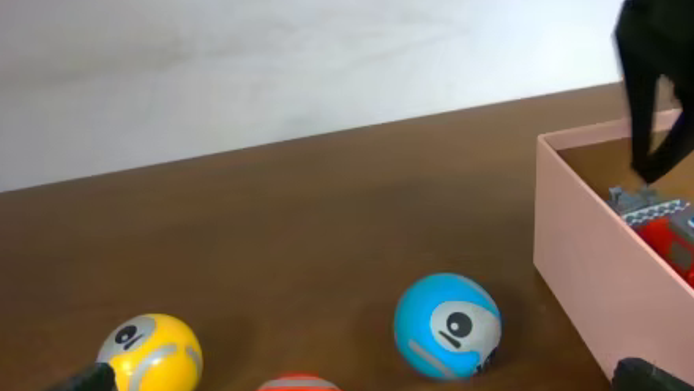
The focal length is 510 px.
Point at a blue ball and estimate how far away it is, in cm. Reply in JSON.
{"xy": [448, 322], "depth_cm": 26.3}
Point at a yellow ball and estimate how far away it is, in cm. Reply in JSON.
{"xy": [150, 350], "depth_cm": 27.6}
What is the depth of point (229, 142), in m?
0.612
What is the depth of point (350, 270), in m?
0.394
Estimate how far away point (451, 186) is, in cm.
47.4
